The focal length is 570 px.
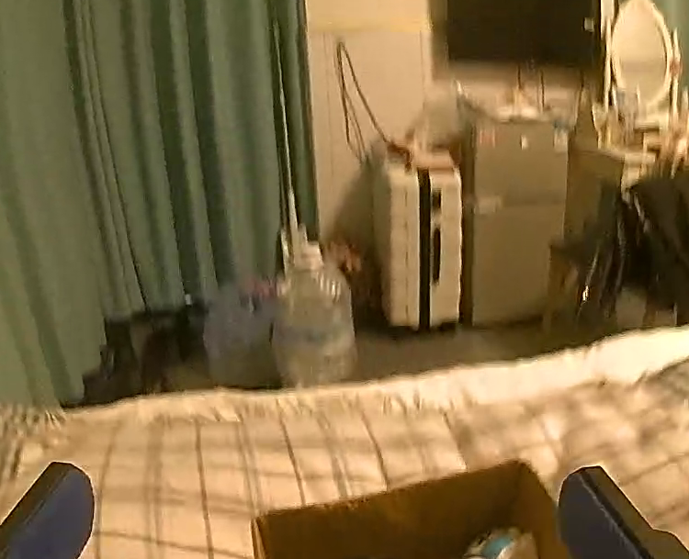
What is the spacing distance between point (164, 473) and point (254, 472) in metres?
0.085

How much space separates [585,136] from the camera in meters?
2.235

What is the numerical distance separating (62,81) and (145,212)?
0.670 m

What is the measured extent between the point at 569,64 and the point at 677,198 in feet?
3.743

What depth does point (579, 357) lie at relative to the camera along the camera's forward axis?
84.6cm

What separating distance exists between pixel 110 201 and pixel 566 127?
1844mm

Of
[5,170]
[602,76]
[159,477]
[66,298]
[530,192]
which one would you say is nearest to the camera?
[159,477]

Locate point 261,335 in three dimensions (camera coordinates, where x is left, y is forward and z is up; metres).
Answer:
(0.296, 1.992, -0.199)

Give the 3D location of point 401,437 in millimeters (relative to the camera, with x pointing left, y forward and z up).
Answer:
(-62, 585, -168)

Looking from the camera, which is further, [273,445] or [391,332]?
[391,332]

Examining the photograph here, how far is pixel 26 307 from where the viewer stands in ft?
4.677

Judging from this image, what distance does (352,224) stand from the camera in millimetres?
2412

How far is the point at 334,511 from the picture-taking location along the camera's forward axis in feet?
1.255

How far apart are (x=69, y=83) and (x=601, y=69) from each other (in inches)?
89.09

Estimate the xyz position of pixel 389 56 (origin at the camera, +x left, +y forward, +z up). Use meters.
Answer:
(-0.185, 2.175, 0.909)

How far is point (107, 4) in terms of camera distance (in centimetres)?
195.1

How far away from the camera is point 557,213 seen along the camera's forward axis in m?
2.091

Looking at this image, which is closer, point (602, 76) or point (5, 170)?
point (5, 170)

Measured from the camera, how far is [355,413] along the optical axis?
63.8cm

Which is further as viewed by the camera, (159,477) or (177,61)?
(177,61)

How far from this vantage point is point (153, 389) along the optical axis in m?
1.852

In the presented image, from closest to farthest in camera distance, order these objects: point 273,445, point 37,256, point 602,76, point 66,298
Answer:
point 273,445
point 37,256
point 66,298
point 602,76

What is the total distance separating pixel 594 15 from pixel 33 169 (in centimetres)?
231.8
